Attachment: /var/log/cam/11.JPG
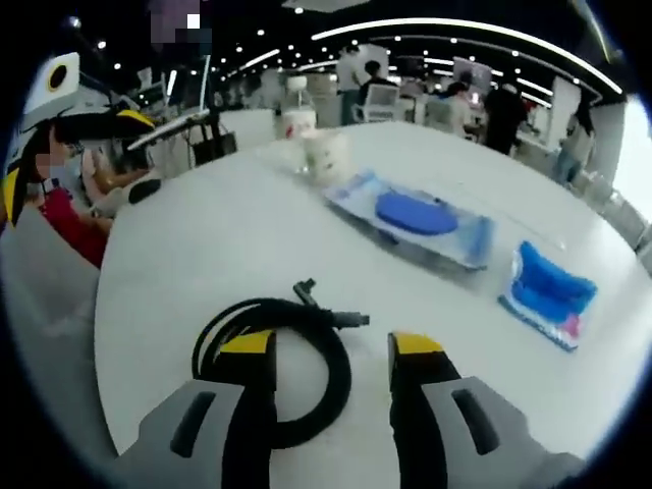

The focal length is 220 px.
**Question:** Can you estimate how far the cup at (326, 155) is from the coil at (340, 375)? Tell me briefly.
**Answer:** Straight line: 27 cm.

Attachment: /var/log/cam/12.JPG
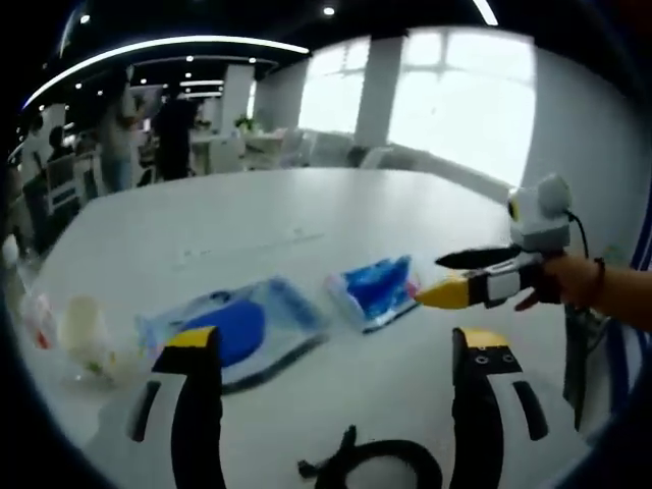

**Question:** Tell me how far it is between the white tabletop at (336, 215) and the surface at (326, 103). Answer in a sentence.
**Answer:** It comes to 361 cm.

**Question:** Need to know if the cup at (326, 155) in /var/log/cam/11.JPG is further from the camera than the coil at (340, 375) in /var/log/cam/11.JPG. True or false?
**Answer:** True

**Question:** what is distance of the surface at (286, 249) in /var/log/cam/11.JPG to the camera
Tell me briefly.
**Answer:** Roughly 22 cm from the viewpoint.

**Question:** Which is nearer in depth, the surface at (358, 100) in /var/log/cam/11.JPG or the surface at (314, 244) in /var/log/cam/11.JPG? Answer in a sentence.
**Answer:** I'd say the surface at (314, 244) in /var/log/cam/11.JPG.

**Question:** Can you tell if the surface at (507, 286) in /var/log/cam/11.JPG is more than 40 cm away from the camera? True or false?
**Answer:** False

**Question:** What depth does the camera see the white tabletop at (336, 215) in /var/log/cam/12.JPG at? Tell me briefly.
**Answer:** Around 55 cm.

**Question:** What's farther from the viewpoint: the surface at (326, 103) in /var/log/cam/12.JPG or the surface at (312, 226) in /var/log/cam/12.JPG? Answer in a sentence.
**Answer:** I'd go with the surface at (326, 103) in /var/log/cam/12.JPG.

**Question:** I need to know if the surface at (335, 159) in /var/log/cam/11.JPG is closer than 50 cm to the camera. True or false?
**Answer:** True

